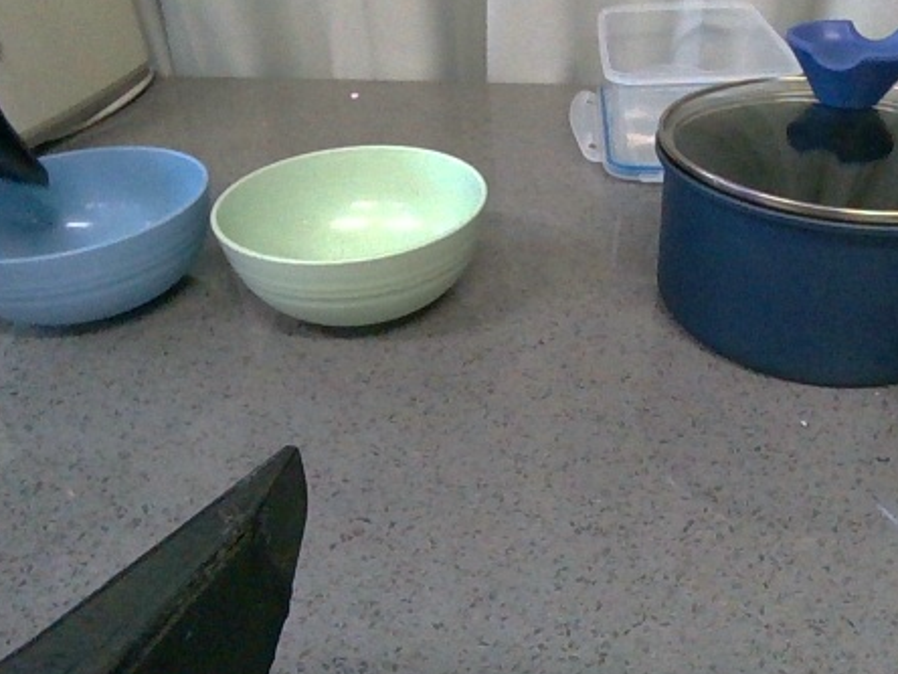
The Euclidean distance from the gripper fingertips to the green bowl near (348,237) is 380 millimeters.
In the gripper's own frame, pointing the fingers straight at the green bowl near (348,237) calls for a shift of 126 millimeters to the left and 133 millimeters down.
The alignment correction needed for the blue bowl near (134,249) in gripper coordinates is 204 millimeters to the left and 101 millimeters down.
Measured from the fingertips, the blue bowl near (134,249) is 342 millimeters away.
